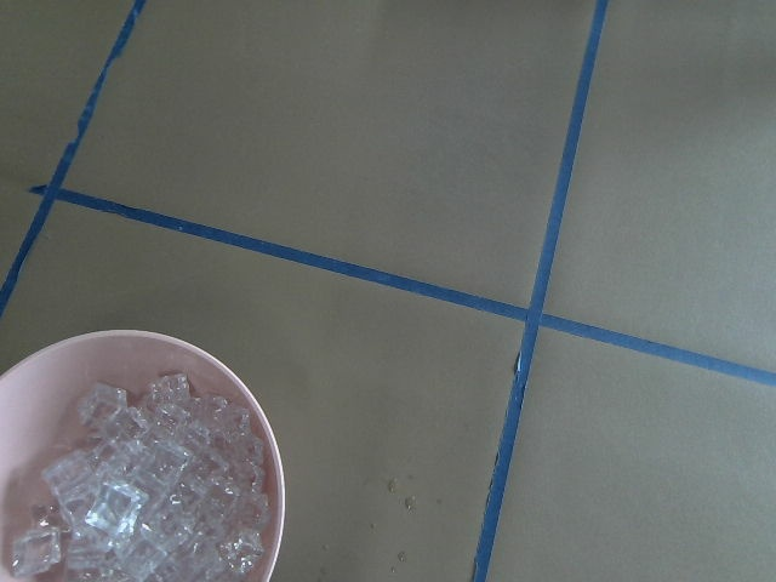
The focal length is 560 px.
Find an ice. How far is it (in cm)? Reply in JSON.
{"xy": [36, 551], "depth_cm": 35.4}
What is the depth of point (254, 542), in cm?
35.3
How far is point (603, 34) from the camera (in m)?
0.50
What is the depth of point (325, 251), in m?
0.45
